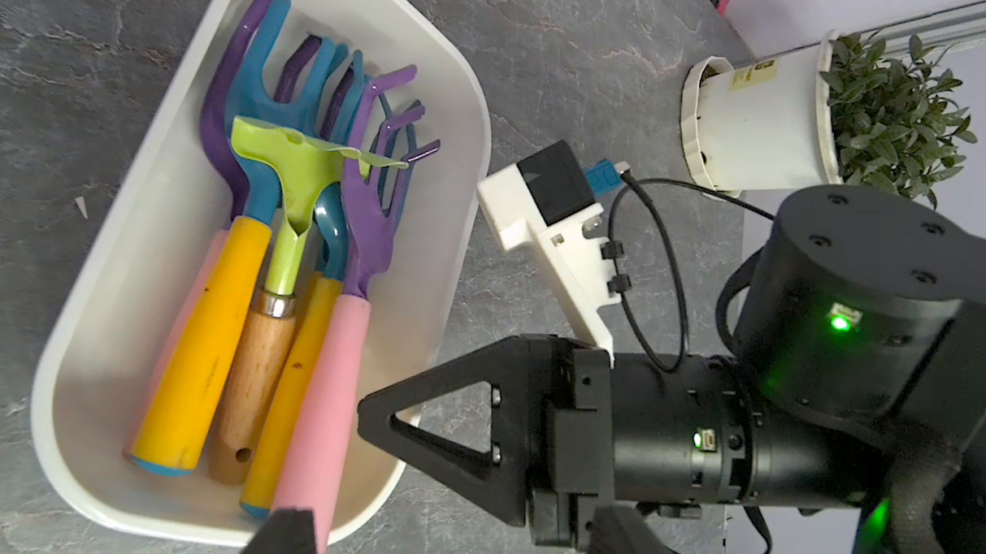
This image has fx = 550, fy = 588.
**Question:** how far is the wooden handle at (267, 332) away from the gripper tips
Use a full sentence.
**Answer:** The wooden handle at (267, 332) is located 178 mm from the end effector's fingertips.

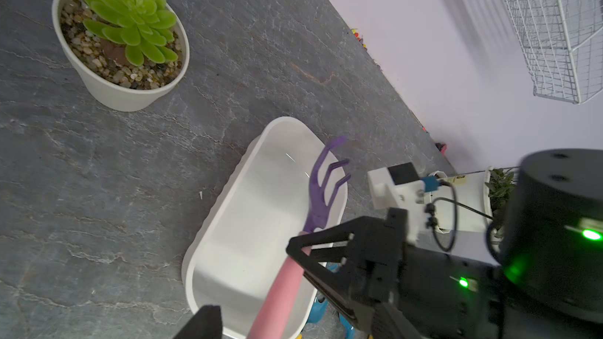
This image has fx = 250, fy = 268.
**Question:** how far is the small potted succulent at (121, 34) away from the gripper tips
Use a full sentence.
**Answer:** The small potted succulent at (121, 34) is located 202 mm from the end effector's fingertips.

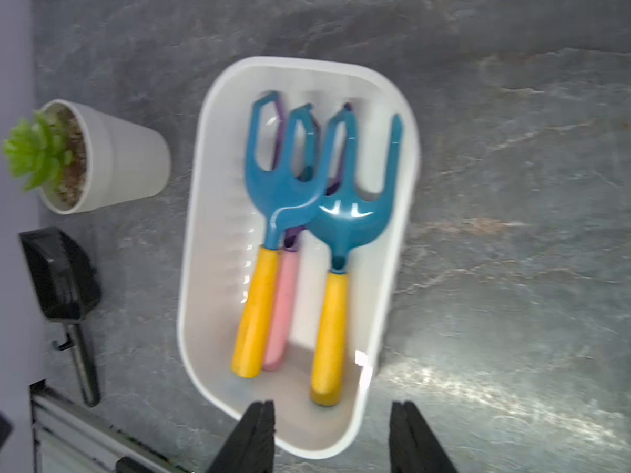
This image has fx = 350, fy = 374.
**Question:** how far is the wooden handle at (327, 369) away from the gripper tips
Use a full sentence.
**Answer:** The wooden handle at (327, 369) is located 183 mm from the end effector's fingertips.

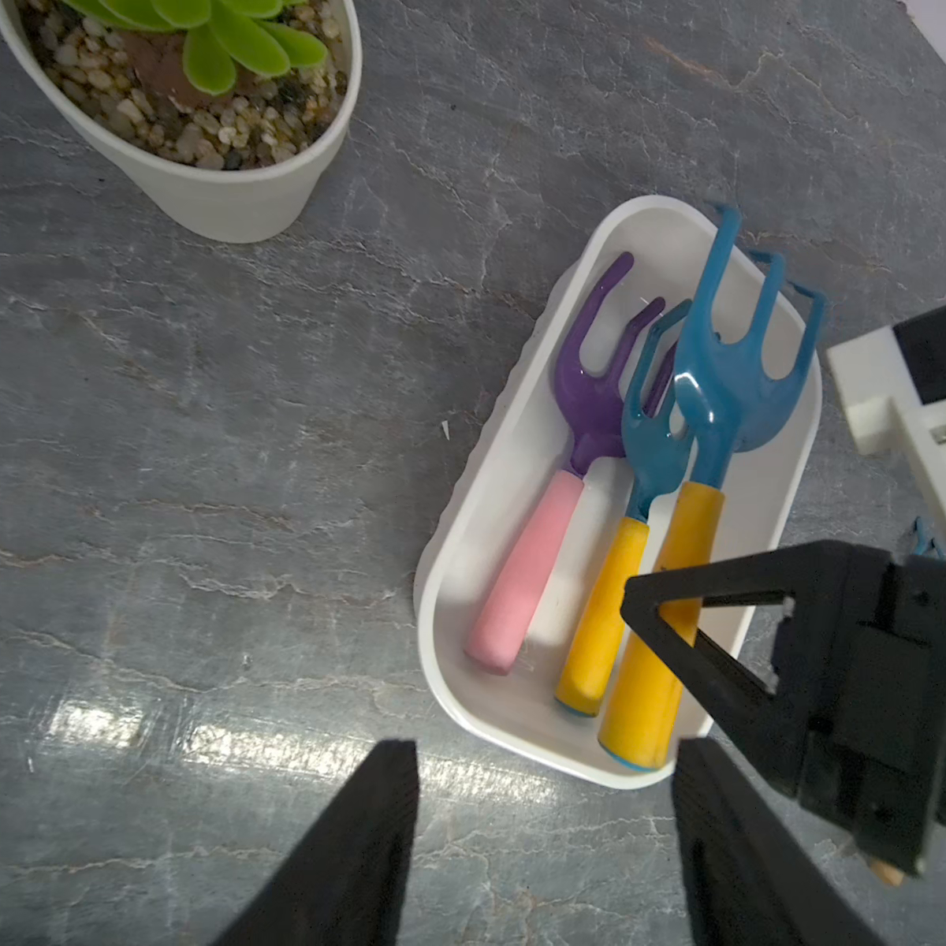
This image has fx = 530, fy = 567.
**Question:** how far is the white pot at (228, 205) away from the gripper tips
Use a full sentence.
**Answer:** The white pot at (228, 205) is located 185 mm from the end effector's fingertips.

